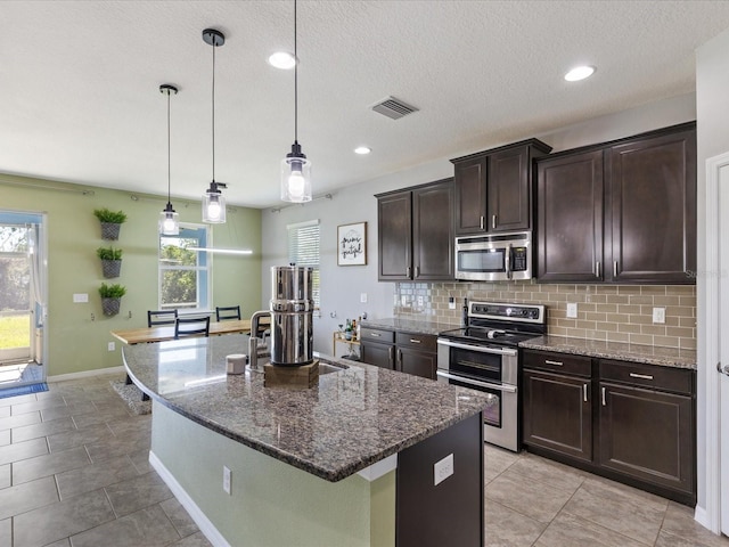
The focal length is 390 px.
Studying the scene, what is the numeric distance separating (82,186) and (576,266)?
6.30 m

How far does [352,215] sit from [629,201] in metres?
3.46

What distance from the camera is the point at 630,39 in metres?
2.13

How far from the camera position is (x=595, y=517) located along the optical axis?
2303 millimetres

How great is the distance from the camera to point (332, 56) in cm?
230

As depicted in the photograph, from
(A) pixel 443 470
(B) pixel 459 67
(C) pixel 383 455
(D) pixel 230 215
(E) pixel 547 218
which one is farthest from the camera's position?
(D) pixel 230 215

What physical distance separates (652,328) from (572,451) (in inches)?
43.6

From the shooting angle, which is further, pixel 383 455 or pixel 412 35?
pixel 412 35

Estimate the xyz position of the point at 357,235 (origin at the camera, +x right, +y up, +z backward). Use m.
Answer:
(-0.10, 0.53, -5.39)

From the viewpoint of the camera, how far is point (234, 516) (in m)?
1.92

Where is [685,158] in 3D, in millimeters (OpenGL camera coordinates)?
(2078, 742, -2498)

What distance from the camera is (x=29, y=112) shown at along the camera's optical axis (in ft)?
9.96

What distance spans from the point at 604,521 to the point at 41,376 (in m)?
6.54

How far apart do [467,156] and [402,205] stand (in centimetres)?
98

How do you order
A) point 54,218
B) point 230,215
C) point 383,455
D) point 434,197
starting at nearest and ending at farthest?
point 383,455 < point 434,197 < point 54,218 < point 230,215

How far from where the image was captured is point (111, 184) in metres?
5.42

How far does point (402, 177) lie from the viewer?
4.83 metres

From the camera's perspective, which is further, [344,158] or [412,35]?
[344,158]

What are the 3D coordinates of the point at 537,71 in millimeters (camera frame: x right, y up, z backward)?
(1107, 1297, -2473)

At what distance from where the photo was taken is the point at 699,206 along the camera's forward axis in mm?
2260

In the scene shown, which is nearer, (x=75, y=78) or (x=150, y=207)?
(x=75, y=78)

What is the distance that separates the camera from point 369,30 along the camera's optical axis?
2.06 meters

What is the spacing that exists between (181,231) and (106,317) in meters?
1.73
